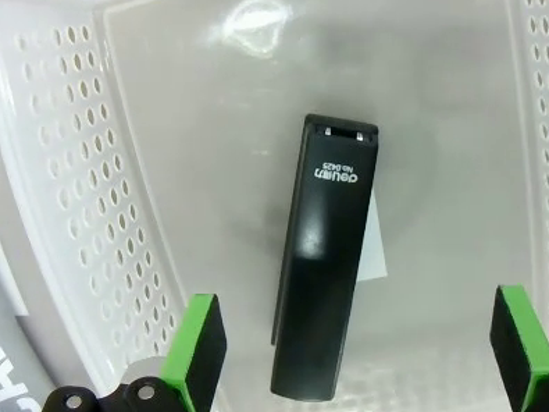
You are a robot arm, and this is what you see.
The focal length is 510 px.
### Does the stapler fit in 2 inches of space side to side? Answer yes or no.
Yes.

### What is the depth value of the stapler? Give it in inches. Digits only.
8

